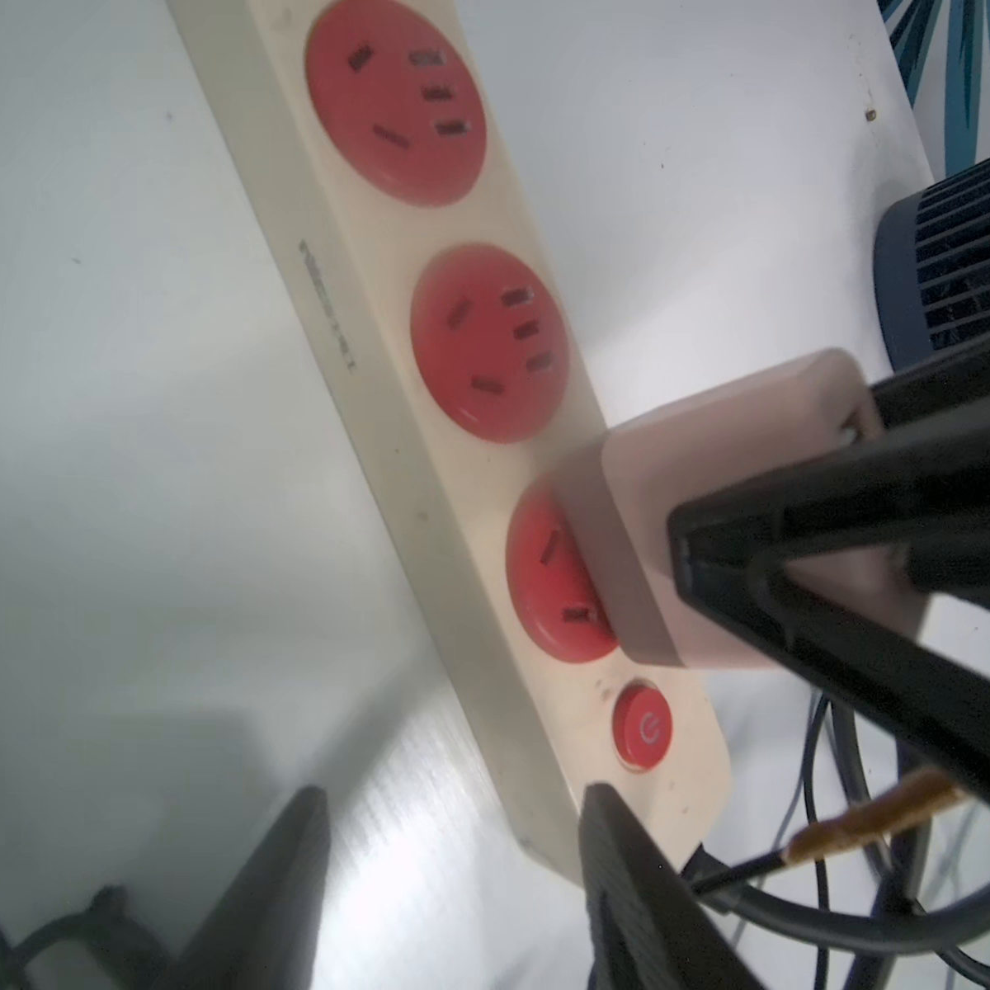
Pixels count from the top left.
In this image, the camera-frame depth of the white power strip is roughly 101 mm.
